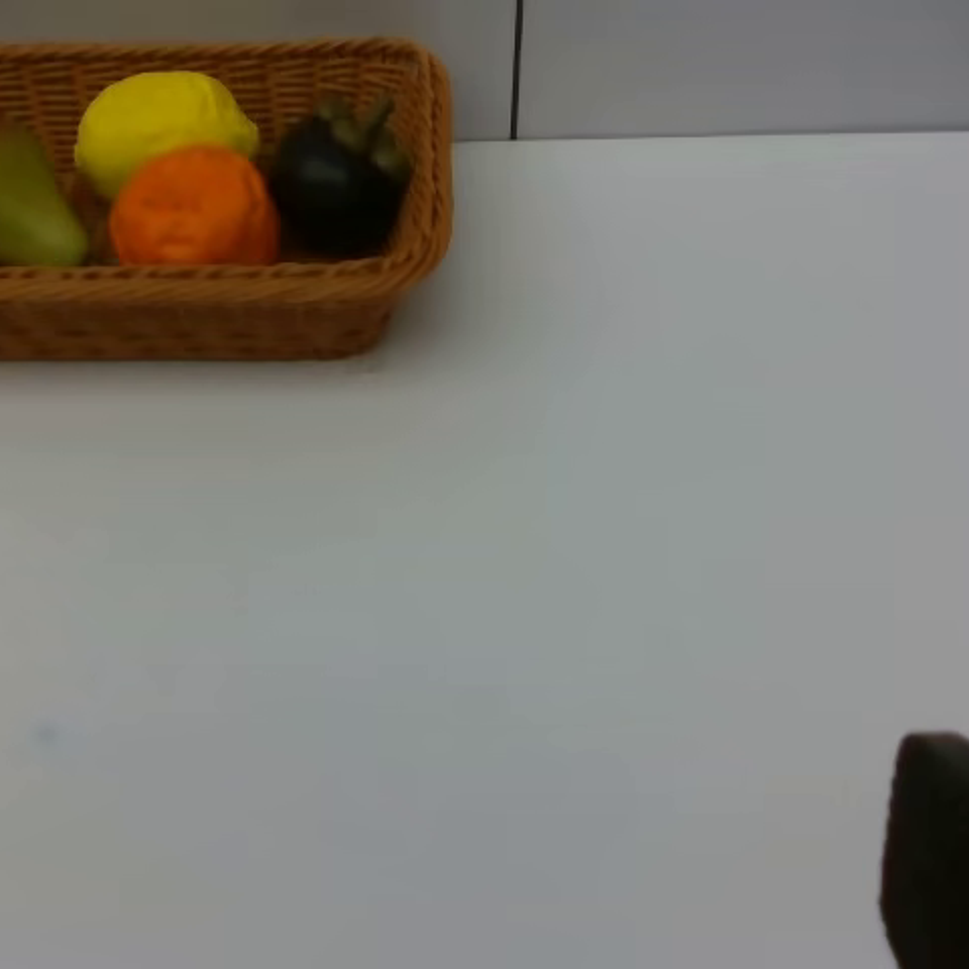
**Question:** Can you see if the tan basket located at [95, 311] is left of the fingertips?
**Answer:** yes

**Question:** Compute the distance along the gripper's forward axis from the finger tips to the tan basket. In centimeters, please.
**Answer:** 41 centimeters

